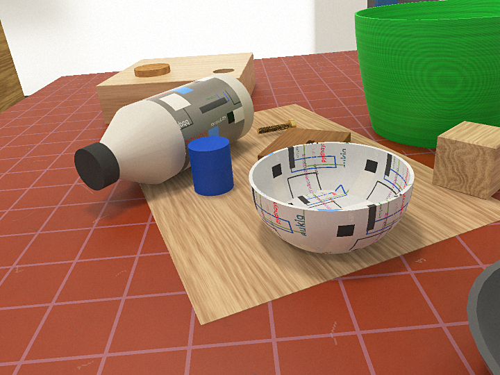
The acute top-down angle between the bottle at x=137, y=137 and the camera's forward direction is 37 deg.
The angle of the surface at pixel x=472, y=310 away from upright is 88 deg.
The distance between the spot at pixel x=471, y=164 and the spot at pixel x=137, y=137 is 0.217 m.
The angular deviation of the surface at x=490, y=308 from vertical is 32 deg.
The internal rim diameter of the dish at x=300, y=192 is 0.087 m.
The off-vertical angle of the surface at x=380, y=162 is 6 deg.
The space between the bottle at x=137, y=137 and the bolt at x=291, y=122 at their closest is 0.014 m.
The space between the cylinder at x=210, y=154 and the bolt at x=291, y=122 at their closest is 0.089 m.
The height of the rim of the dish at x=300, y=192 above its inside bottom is 0.031 m.
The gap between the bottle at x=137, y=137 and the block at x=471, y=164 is 0.157 m.
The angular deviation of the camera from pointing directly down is 63 deg.
